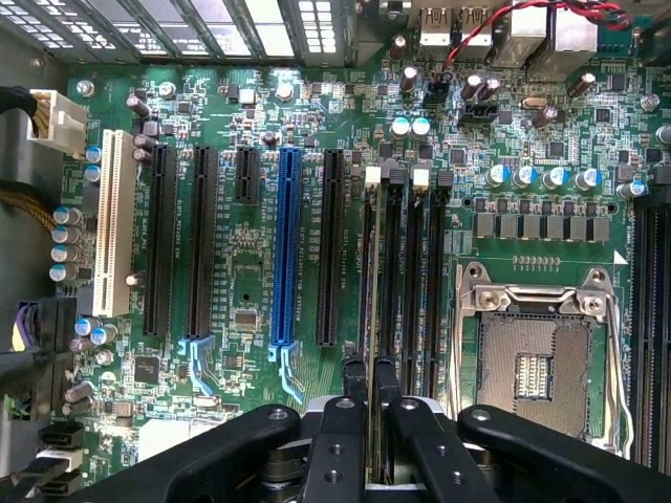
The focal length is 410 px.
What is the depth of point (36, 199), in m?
0.191
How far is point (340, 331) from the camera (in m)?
0.195
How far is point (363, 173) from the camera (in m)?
0.196
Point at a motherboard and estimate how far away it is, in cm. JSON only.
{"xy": [308, 219], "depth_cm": 19.7}
